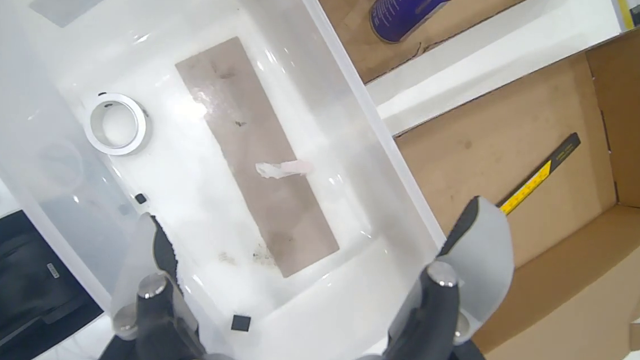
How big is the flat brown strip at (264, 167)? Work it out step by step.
True span ≈ 21.5 cm
Opposite edges: (206, 50), (312, 262)
Span in the image = √((312 - 206)² + (262 - 50)²) = 237 px
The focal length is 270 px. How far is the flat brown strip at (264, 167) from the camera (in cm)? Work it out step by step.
Distance = focal length × true span / span in the image = 270 × 21.5 / 237 = 24.5 cm
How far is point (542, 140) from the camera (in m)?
0.290
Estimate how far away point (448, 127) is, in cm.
27.1
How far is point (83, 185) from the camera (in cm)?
19.5
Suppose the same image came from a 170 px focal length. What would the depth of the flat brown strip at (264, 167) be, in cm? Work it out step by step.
Distance = focal length × true span / span in the image = 170 × 21.5 / 237 = 15.4 cm
